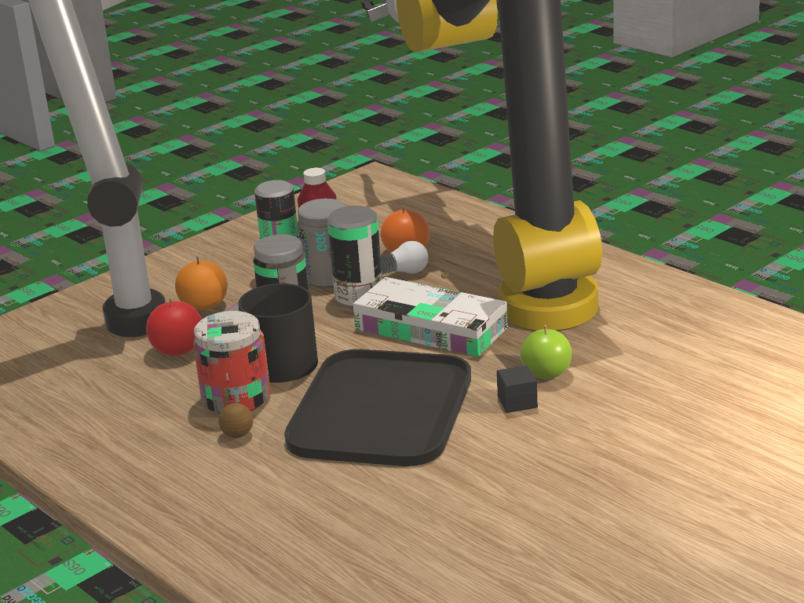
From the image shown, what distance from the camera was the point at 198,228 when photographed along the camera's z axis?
4.007 meters

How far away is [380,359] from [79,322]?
43.3 centimetres

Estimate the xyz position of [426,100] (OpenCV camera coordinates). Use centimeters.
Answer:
(7.7, -62.4, 474.7)

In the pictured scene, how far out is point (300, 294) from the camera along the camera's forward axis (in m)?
1.896

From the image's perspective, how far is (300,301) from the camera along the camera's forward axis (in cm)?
190.1

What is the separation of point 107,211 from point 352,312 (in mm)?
345

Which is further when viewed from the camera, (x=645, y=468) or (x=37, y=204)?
(x=37, y=204)

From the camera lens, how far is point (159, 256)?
7.256 ft

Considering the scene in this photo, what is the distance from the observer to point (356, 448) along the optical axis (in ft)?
5.642

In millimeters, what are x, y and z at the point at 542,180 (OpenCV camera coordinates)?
(173, -148, 1876)

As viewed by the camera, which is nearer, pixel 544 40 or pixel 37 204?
pixel 544 40

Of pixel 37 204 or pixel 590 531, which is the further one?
pixel 37 204

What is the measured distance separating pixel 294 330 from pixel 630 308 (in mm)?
449

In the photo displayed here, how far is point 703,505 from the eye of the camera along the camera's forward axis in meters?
1.587

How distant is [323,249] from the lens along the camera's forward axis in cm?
205.3

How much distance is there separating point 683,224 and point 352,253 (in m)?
2.005

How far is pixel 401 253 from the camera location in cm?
208.3
